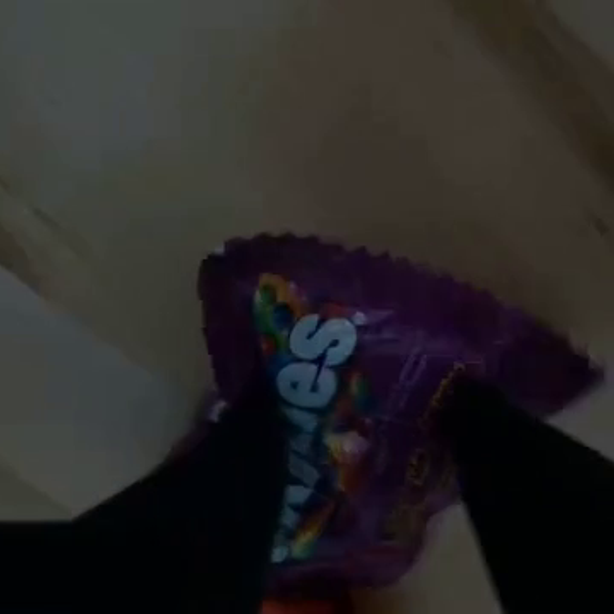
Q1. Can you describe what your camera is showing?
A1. The image is very dark, with two black gripper fingers reaching in from the bottom around a purple candy packet with colourful printing. Behind it is a blurry, pale brownish surface with darker streaks, and there is a lighter greyish area at the left.

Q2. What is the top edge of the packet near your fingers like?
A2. It has a jagged, zigzag edge.

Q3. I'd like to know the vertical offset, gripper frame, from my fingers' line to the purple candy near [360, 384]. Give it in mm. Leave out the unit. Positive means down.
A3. -11

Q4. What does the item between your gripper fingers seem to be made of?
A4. Its outside looks like thin, flexible plastic or foil packaging.

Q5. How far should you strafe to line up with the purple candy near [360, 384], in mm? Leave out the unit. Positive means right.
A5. -4

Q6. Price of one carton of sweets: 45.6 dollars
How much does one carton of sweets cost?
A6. One carton of sweets costs 45.6 dollars.

